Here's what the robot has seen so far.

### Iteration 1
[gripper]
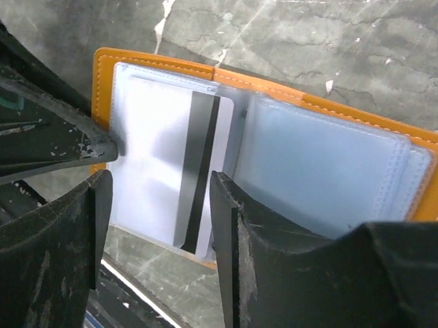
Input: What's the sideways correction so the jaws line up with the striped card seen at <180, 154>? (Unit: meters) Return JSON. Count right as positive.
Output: {"right_m": 0.009}

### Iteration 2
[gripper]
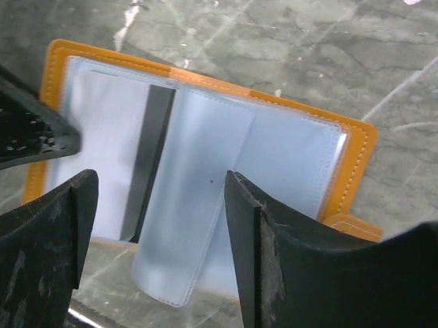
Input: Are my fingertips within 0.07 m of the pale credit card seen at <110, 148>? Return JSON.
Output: {"result": true}
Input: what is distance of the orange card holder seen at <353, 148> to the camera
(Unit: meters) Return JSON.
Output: {"result_m": 0.162}
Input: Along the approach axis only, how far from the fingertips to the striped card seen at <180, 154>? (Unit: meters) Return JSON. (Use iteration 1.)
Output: {"result_m": 0.017}
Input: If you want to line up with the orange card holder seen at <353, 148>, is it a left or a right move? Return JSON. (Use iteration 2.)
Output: {"result": "right"}
